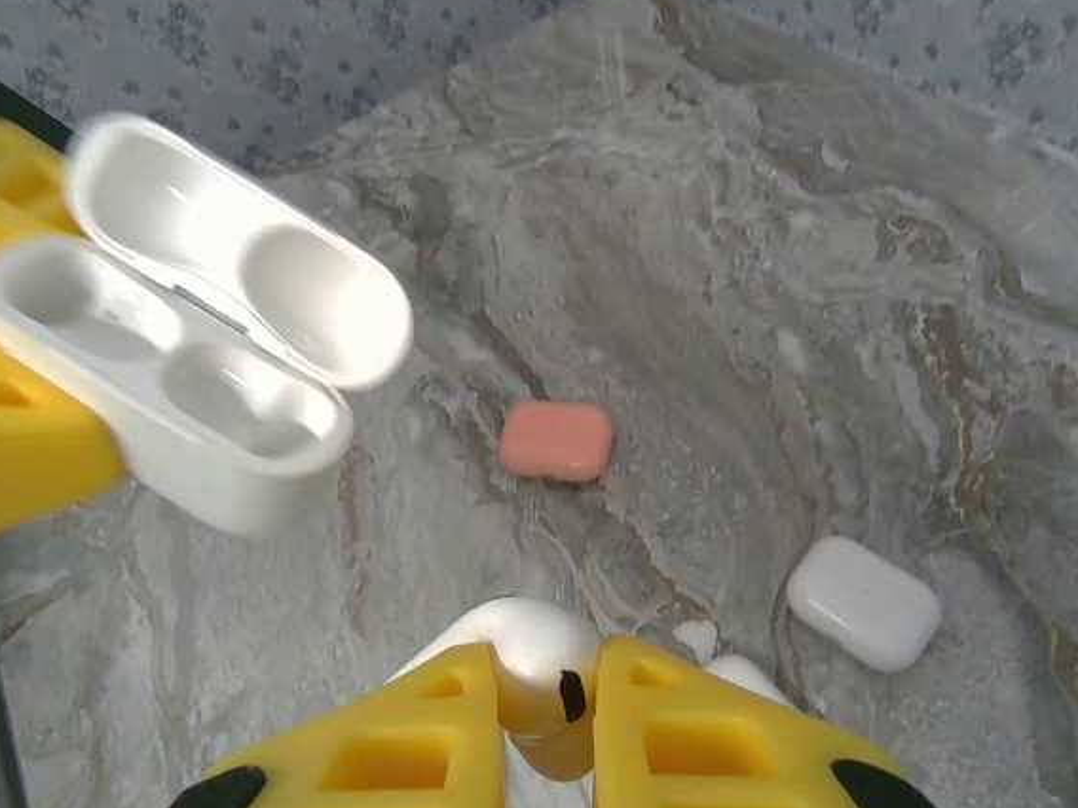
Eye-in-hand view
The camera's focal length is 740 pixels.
> With respect to the picture, does the white case at column 213, row 317 head down or up to reach the small white rounded box at column 849, row 592?
Down.
> Would carrying the white case at column 213, row 317 to the small white rounded box at column 849, row 592 move it farther from the camera or closer to the camera?
Farther.
> The small white rounded box at column 849, row 592 is fixed in place; which horizontal direction should the white case at column 213, row 317 be shifted to reach it?
Right.
> Hey, can you tell me if the small white rounded box at column 849, row 592 is wider than 60 mm? Yes or no?
No.
> In terms of width, is the white case at column 213, row 317 larger than 35 mm? Yes or no?
Yes.
